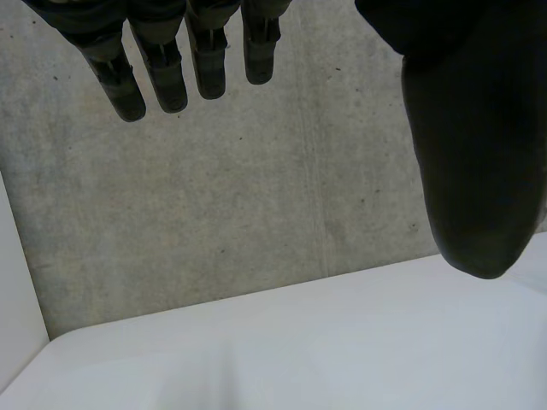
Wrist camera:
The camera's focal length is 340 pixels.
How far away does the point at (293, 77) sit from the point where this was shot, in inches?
25.7 in
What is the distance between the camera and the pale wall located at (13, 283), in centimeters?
57.4 cm
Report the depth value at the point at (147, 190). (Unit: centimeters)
64.2 cm
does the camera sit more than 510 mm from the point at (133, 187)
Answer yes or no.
yes
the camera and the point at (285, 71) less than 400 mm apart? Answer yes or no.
no
